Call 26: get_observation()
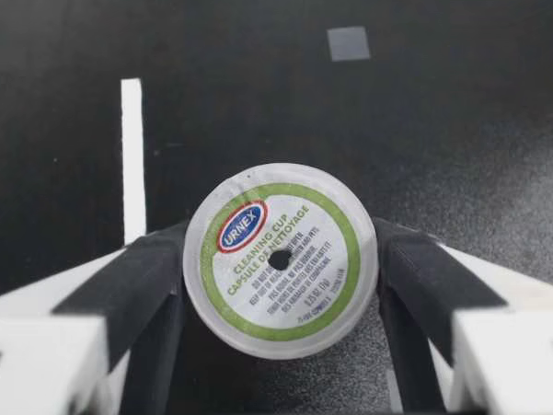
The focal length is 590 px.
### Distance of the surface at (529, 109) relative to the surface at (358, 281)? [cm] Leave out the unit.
18.5

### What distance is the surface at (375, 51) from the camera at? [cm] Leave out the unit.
26.6

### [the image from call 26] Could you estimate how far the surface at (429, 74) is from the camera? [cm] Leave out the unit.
26.3

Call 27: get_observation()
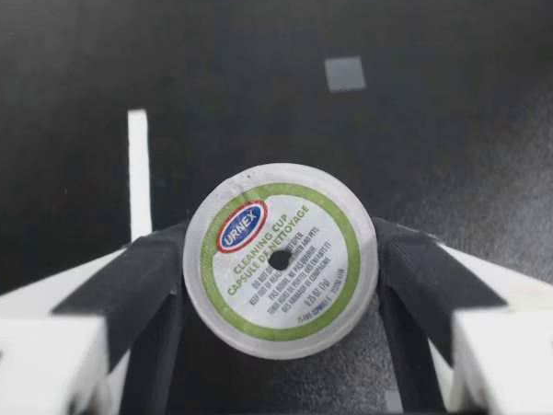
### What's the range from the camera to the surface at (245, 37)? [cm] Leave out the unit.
28.6

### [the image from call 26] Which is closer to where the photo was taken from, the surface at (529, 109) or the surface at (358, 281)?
surface at (358, 281)

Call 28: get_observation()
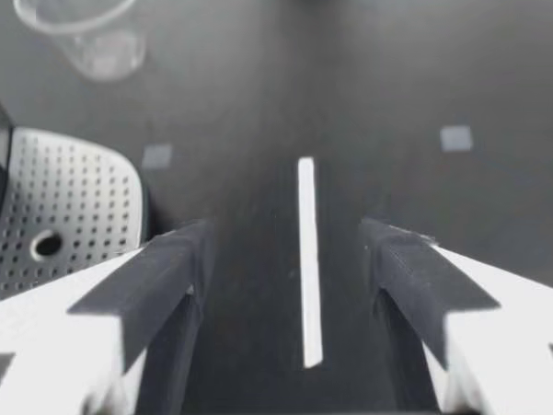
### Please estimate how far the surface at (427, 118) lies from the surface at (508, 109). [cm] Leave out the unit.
5.5

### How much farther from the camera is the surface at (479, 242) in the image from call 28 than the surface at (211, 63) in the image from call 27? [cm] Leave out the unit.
7.0

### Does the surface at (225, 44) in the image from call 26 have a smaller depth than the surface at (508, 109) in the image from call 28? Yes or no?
yes

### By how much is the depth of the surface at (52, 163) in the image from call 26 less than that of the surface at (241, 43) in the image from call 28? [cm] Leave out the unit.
19.7

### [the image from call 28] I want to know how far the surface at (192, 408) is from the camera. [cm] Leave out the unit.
32.3

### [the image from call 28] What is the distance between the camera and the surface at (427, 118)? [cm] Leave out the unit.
39.8

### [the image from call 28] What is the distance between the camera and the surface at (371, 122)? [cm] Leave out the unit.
40.0

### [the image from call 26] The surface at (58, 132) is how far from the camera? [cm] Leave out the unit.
25.3

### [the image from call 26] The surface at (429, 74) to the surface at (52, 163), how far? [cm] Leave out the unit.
16.9

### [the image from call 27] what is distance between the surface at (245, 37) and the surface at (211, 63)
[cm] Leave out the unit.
2.2

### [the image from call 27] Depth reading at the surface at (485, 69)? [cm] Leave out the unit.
28.0

